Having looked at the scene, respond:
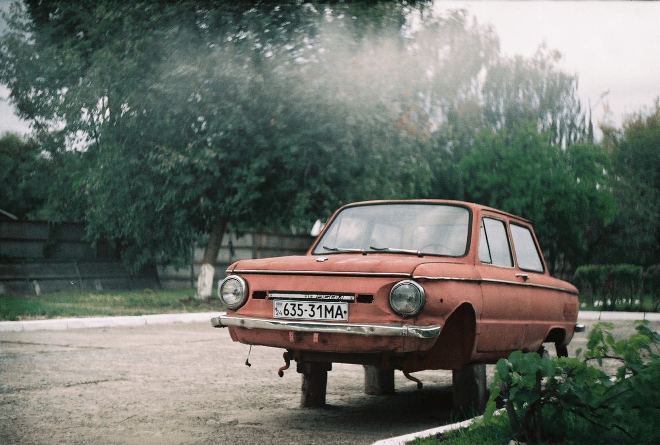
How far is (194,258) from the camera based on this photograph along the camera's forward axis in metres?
26.0

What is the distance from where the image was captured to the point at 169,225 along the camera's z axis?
65.9 feet

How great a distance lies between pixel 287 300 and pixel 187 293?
746 inches

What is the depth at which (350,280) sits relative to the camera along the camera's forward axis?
5172 millimetres

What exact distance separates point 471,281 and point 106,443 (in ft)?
8.95

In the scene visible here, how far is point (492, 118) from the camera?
39.2 meters

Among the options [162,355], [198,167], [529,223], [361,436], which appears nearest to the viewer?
[361,436]

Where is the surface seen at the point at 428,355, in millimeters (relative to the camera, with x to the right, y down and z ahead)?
(697, 937, 5355)

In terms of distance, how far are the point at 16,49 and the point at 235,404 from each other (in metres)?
14.6

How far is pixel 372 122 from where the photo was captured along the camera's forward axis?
19.0 meters

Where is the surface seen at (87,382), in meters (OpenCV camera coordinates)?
(-2.32, 1.53, 7.24)

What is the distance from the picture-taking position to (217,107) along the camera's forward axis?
18.2 metres

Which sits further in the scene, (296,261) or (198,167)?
(198,167)

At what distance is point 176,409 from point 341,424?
137cm

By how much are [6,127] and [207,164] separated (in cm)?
477

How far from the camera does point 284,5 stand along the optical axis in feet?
62.2

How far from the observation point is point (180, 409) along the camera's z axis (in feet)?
19.9

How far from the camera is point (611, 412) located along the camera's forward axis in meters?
4.19

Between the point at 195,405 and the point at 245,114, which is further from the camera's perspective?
the point at 245,114

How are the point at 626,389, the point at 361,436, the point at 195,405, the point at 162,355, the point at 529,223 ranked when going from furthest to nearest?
the point at 162,355 → the point at 529,223 → the point at 195,405 → the point at 361,436 → the point at 626,389

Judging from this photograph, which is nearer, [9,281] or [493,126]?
[9,281]

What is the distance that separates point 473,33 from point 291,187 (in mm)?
17995

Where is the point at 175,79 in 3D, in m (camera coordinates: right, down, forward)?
(-3.65, -3.37, 17.86)
